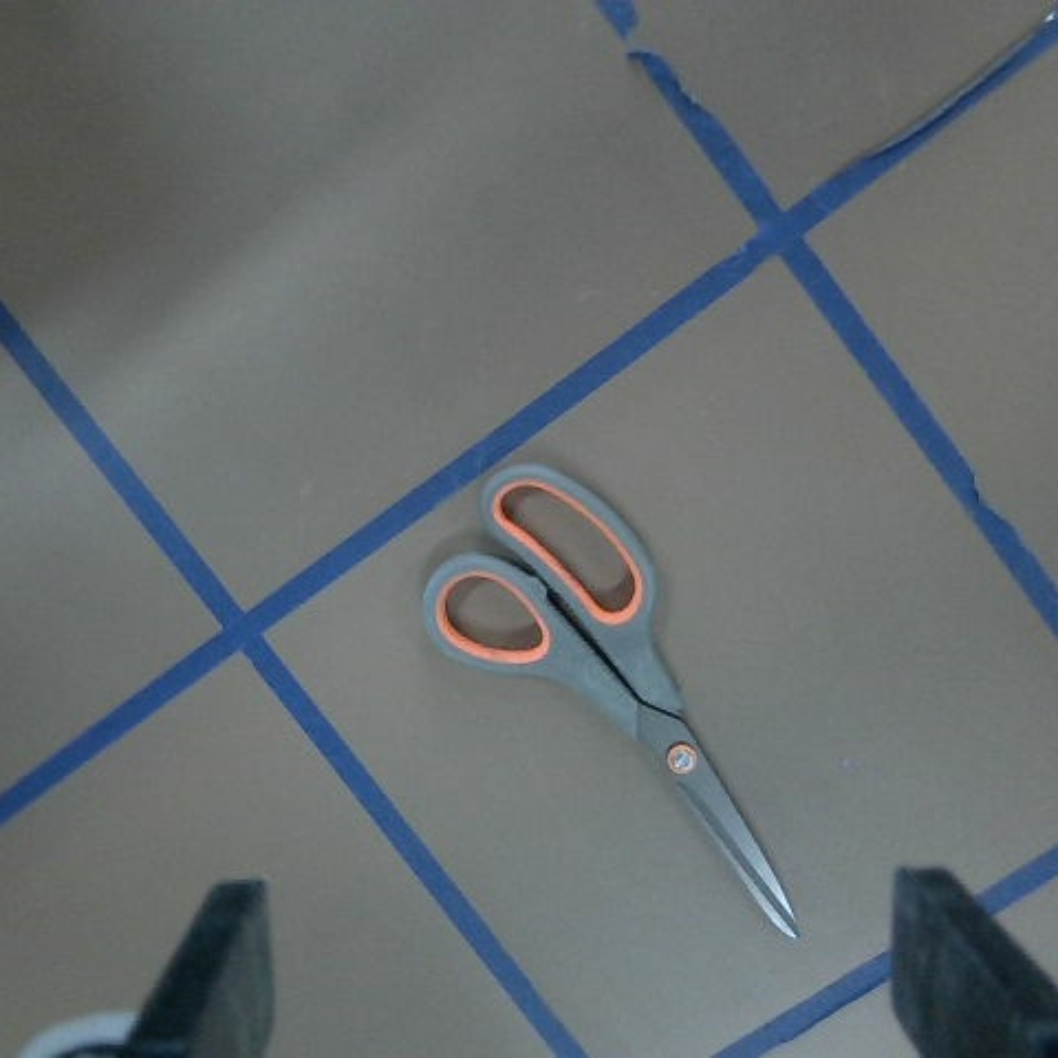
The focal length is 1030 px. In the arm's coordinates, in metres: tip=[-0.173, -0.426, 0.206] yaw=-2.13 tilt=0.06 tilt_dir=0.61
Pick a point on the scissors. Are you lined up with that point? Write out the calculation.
Scissors: at (583, 640)
Spot straight below the gripper: (571, 650)
Offset right in the image ≈ 0.004 m
Offset up in the image ≈ 0.003 m
Image right, in the arm's axes = (cos(yaw), sin(yaw)) = (cos(-2.13), sin(-2.13)) = (-0.531, -0.848)
Image up, in the arm's axes = (-sin(yaw), cos(yaw)) = (0.848, -0.531)
Move = offset right × image right + offset up × image up = 0.004 × (-0.531, -0.848) + 0.003 × (0.848, -0.531) = (0.000, -0.005) m
Goal = tip + move = (-0.173, -0.426) + (0.000, -0.005) = (-0.173, -0.431) m
Distance to move = √(0.000² + (-0.005)²) = 0.005 m
Lined up (within 0.02 m)? 0.005 < 0.02, so yes
